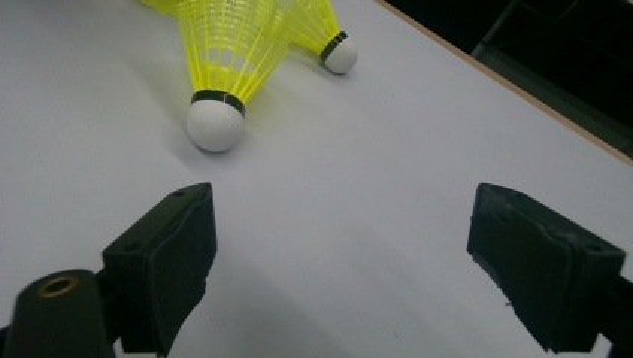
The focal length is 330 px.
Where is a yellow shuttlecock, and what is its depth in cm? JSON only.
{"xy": [317, 33], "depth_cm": 24.2}
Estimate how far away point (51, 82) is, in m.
0.161
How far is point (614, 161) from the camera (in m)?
0.328
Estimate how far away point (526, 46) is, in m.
1.385
